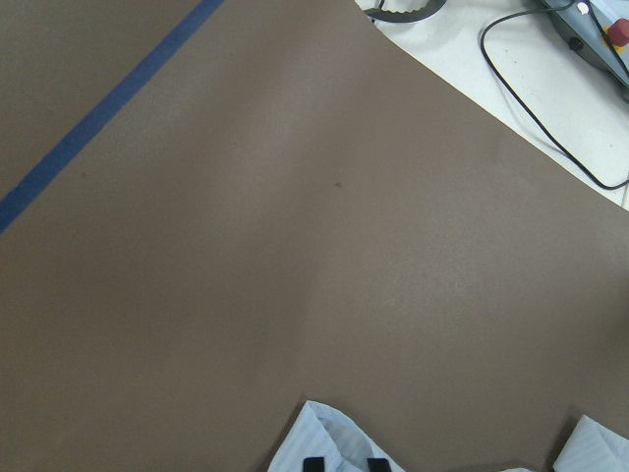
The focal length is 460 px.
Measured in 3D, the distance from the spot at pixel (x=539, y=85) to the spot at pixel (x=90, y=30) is 458 mm.
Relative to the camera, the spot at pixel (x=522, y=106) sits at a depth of 487 mm.
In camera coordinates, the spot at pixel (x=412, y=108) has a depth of 297 mm.
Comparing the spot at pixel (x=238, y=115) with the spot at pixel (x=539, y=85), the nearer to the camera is the spot at pixel (x=238, y=115).
